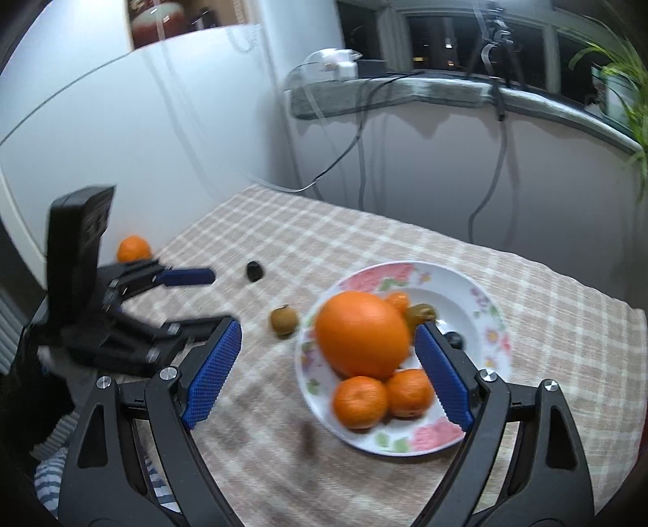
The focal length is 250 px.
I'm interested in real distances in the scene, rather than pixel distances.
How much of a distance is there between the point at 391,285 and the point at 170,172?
44.4 cm

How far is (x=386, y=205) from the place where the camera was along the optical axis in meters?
0.540

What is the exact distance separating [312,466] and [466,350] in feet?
0.517

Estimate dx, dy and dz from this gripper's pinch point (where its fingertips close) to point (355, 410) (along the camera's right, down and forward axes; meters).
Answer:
(0.017, 0.057, 0.002)

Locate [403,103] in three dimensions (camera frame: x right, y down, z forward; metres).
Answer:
(0.136, -0.268, 0.364)

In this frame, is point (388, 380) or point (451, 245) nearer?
point (388, 380)

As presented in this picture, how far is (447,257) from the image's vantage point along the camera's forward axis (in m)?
0.281

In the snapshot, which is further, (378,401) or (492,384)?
(378,401)

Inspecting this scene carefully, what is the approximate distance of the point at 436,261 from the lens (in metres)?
0.279

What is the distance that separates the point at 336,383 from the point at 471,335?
12.3cm

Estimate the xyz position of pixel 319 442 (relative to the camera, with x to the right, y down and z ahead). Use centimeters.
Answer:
(-0.5, 14.5, 15.4)

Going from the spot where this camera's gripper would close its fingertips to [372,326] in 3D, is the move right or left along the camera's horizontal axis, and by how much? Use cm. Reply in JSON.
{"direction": "right", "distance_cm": 2.9}

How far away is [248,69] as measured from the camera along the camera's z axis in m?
0.428

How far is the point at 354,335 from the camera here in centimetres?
15.8

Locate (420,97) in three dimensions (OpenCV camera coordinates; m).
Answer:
(0.151, -0.254, 0.321)

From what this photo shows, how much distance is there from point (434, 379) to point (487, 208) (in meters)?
0.411

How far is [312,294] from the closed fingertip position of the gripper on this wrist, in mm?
149

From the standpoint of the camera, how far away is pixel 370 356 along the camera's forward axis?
155 millimetres

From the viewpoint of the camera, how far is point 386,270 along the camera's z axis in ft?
0.799

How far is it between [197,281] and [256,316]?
3.12 inches

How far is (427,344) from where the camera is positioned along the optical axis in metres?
0.098

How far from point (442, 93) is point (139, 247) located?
1.878ft

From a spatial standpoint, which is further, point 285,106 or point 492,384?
point 285,106

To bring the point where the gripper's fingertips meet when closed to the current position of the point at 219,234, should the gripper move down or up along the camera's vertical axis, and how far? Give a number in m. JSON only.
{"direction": "up", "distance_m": 0.075}

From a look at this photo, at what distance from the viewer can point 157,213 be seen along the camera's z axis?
0.403 metres

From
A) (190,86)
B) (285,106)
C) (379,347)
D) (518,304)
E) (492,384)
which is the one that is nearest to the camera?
(492,384)

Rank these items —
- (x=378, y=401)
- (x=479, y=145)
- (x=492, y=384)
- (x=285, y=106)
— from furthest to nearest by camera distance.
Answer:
(x=285, y=106) > (x=479, y=145) > (x=378, y=401) > (x=492, y=384)
